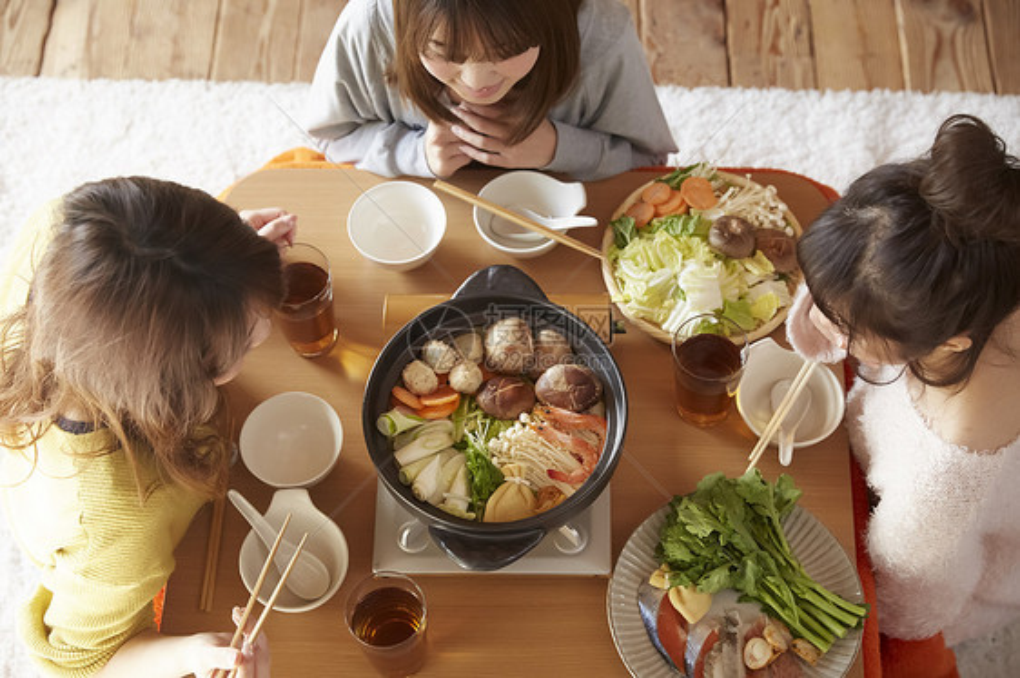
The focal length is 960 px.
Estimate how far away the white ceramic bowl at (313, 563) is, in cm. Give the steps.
Endpoints: (289, 489), (289, 613)
Physical size ≈ 19.3 cm
Size in the image = 613 − 489 = 124 px
Depth = focal length × physical size / size in the image = 960 × 19.3 / 124 = 149.4 cm
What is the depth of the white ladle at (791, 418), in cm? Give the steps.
Endpoints: (788, 379), (788, 465)
Physical size ≈ 14.4 cm
Size in the image = 465 − 379 = 86 px
Depth = focal length × physical size / size in the image = 960 × 14.4 / 86 = 160.7 cm
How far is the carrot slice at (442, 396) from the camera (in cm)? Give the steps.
Endpoints: (419, 401), (458, 393)
Physical size ≈ 6.2 cm
Size in the image = √((458 − 419)² + (401 − 393)²) = 40 px
Depth = focal length × physical size / size in the image = 960 × 6.2 / 40 = 148.8 cm
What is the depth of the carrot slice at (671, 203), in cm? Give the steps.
Endpoints: (655, 207), (687, 207)
Physical size ≈ 5.8 cm
Size in the image = 687 − 655 = 32 px
Depth = focal length × physical size / size in the image = 960 × 5.8 / 32 = 174.0 cm
